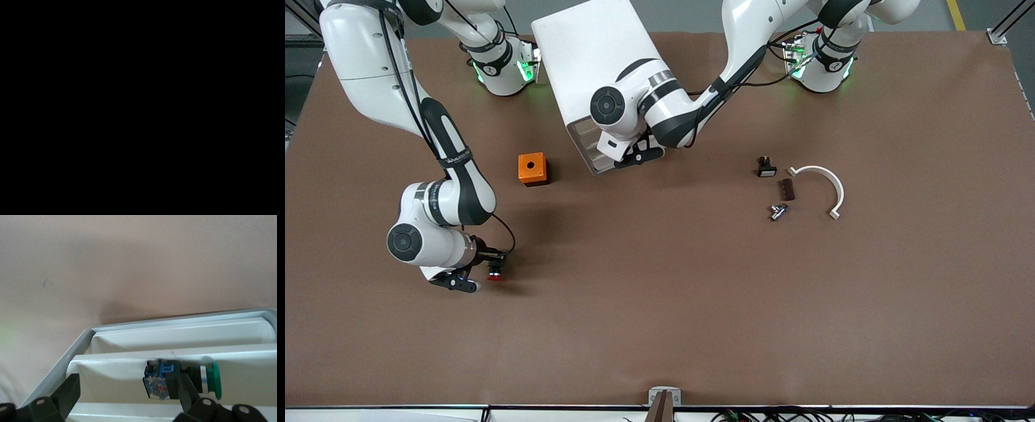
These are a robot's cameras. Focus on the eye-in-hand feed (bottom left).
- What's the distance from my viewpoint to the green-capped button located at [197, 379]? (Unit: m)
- 0.166 metres
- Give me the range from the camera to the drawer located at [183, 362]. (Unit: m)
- 0.182 metres
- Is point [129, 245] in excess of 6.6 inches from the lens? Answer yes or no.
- Yes
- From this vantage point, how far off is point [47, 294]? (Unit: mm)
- 293 millimetres
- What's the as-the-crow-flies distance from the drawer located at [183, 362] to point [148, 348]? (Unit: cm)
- 9.4 centimetres
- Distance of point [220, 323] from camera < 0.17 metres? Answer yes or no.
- No
